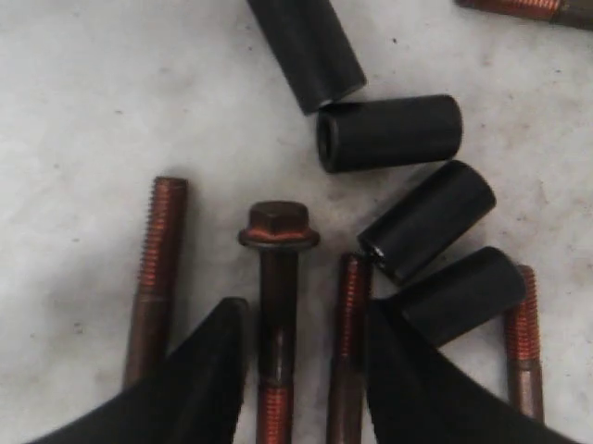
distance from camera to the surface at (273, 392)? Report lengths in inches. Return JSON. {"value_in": 4.3}
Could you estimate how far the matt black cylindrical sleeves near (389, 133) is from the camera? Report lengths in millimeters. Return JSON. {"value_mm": 101}
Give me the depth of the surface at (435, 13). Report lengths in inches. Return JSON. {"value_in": 4.7}
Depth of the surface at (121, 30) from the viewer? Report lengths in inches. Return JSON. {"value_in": 4.1}
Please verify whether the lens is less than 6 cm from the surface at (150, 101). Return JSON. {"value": false}
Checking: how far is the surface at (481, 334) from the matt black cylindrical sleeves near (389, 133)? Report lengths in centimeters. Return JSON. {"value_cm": 6.7}
